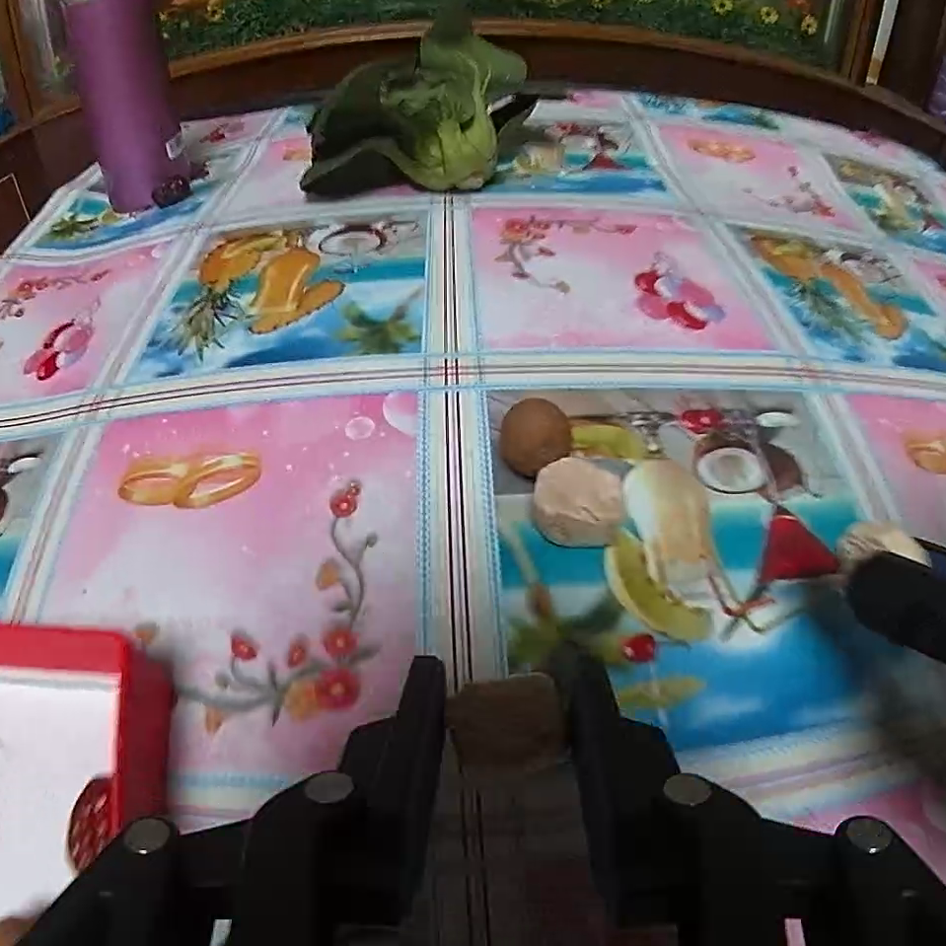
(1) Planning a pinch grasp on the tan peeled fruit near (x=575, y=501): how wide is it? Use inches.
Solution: 1.0in
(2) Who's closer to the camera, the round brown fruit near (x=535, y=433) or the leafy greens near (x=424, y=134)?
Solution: the round brown fruit
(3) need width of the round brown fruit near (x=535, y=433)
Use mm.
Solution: 23mm
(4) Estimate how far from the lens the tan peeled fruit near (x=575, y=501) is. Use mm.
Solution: 162mm
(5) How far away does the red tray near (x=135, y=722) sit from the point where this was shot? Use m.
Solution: 0.112m
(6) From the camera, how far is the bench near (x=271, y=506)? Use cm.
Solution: 17.4cm
